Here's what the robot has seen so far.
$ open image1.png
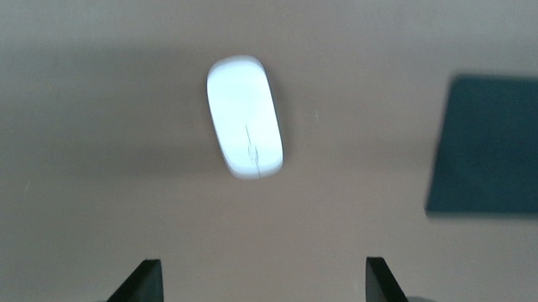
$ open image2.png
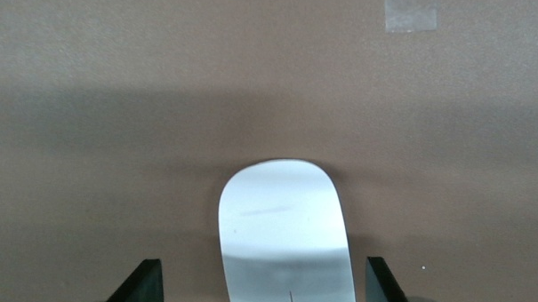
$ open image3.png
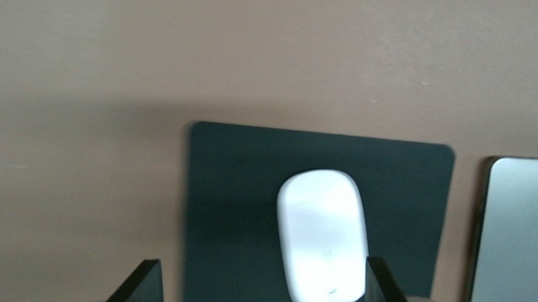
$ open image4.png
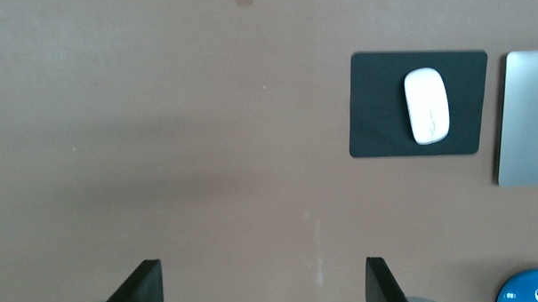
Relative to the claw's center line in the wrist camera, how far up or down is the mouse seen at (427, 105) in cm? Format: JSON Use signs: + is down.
{"down_cm": -7.4}
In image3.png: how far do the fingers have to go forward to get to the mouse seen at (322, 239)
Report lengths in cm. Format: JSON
{"estimate_cm": 9.7}
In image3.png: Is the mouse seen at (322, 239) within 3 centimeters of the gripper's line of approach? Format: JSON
{"estimate": false}
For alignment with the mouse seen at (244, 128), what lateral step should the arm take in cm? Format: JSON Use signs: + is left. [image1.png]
{"left_cm": 3.1}
